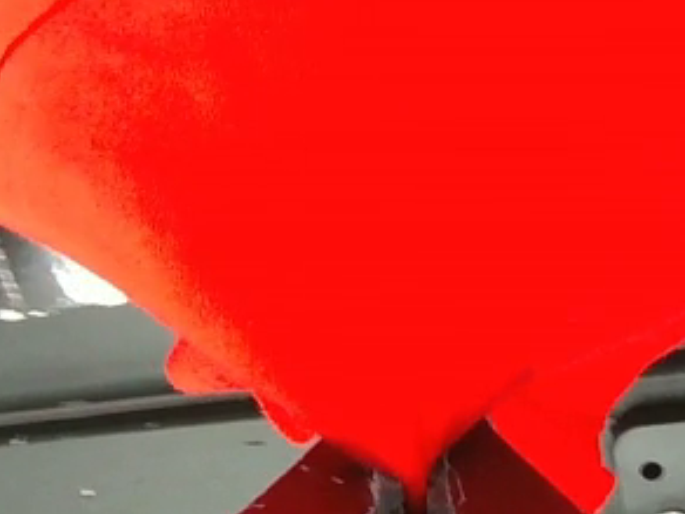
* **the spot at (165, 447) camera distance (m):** 0.298
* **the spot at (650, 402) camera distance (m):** 0.247
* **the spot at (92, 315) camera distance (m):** 0.288
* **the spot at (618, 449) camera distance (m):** 0.247
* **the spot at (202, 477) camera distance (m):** 0.297
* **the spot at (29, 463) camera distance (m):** 0.316
